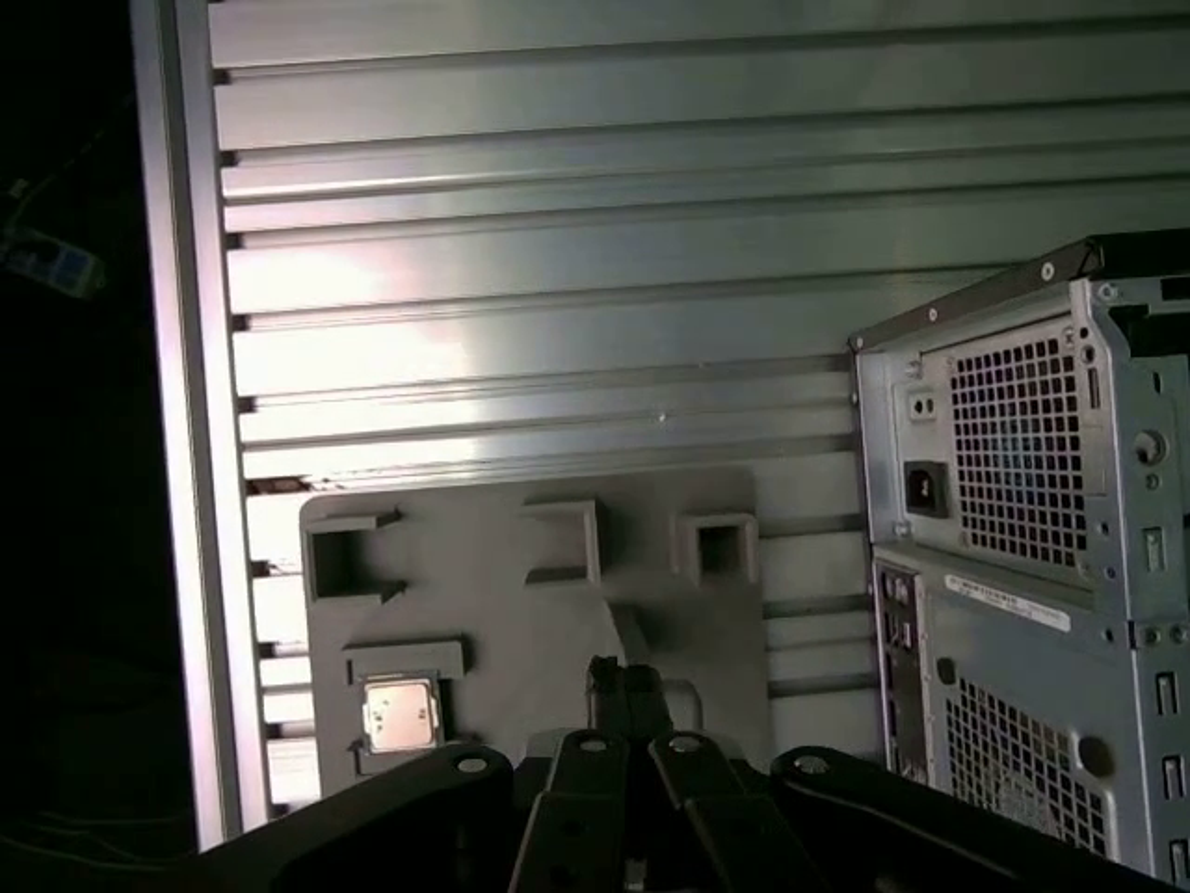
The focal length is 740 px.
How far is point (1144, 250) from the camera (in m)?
0.193
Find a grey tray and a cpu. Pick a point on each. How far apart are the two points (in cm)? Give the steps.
Grey tray: at (540, 626), depth ≈ 35.4 cm
Cpu: at (402, 713), depth ≈ 34.0 cm
Offset across the image ≈ 7.3 cm
Depth offset = 35.4 − 34.0 = 1.4 cm
Total distance = √(offset across the image² + depth offset²) = √(7.3² + 1.4²) = 7.4 cm
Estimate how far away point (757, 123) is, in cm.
36.0
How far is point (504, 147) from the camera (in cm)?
35.8
